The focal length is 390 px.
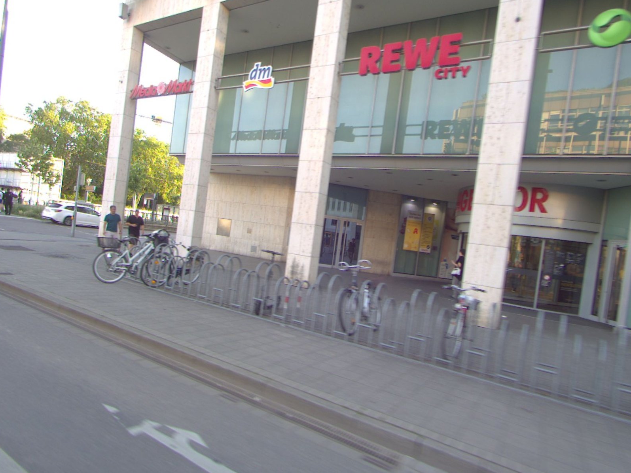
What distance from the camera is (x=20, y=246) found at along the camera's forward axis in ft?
43.6

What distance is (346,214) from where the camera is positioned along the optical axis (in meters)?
20.1

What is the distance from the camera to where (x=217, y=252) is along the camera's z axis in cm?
2125

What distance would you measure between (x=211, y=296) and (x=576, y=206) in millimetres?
11817

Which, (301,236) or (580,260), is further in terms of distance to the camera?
(580,260)

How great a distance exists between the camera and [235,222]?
825 inches

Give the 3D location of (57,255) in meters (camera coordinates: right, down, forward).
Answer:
(-8.39, 0.60, 12.47)

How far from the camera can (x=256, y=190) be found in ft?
67.2

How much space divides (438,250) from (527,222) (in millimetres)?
10382

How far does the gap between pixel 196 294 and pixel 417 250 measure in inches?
569

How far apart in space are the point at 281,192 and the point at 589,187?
12.7m

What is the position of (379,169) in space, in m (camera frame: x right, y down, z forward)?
(2.38, -2.41, 14.64)

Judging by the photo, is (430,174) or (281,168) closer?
(430,174)

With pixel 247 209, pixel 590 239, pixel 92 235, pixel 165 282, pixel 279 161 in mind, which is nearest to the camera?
pixel 165 282

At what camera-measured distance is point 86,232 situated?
2448cm

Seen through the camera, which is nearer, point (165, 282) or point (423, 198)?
point (165, 282)

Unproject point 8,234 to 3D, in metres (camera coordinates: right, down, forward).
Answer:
(-13.46, -0.09, 16.81)

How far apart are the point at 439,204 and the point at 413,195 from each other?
2734 mm

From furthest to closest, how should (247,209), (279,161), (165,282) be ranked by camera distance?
(247,209)
(279,161)
(165,282)

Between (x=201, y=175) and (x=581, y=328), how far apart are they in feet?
41.5

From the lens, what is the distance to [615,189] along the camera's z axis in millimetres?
12631

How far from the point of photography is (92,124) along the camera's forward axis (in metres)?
78.5

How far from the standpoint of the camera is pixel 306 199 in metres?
11.7
